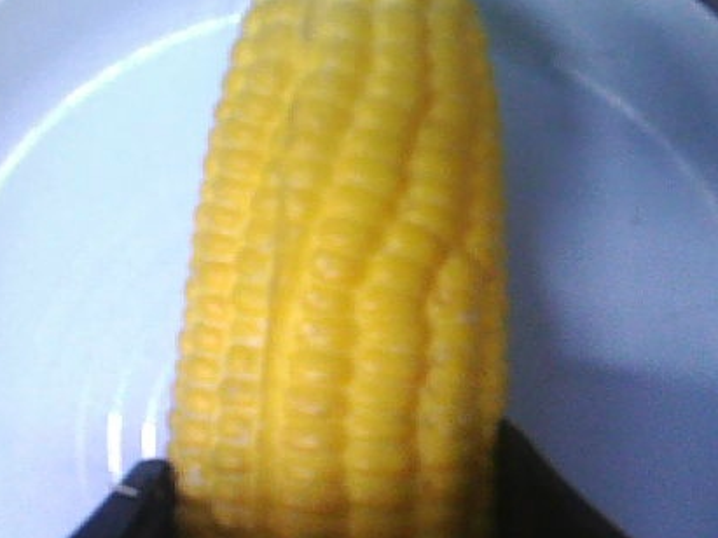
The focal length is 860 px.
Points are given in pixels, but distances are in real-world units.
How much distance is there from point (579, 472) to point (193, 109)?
0.09 meters

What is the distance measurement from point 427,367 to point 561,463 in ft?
0.15

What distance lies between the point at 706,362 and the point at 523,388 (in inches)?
1.10

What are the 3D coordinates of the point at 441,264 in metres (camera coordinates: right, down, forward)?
(0.010, -0.001, 0.107)

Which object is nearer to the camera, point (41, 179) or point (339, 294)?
point (339, 294)

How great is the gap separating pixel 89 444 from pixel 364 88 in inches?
3.50

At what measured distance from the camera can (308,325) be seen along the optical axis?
10.3cm

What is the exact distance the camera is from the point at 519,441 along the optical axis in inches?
4.57

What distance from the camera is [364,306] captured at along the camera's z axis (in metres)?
0.10

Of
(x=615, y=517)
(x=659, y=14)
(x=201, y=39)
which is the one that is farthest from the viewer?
(x=201, y=39)

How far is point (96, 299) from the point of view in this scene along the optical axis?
0.515ft

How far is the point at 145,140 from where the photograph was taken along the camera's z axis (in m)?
0.16

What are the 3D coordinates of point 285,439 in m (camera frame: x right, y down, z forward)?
(-0.009, 0.020, 0.103)

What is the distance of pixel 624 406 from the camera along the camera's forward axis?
0.457 feet

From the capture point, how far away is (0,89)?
155 mm

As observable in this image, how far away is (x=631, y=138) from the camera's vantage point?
139 millimetres

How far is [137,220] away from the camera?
0.16 m

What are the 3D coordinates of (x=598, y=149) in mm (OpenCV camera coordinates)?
(38, -19, 140)

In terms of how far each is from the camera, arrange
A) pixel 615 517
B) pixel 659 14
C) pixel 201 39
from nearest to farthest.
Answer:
pixel 615 517, pixel 659 14, pixel 201 39

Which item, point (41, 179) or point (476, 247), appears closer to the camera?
point (476, 247)

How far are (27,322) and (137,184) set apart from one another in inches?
1.31
